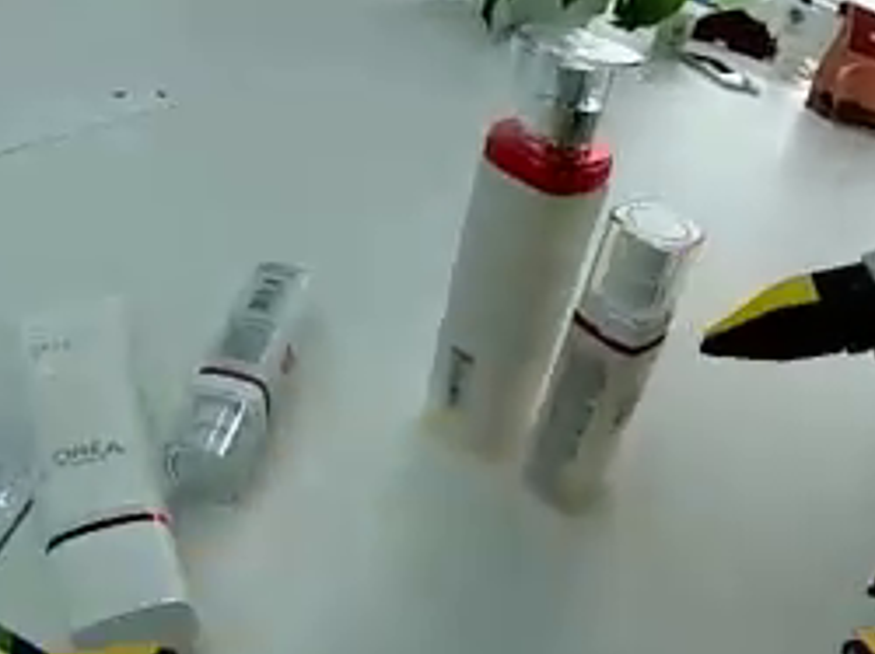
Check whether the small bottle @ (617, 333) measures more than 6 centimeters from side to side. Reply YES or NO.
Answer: NO
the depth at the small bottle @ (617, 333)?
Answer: Maybe 24.5 centimeters.
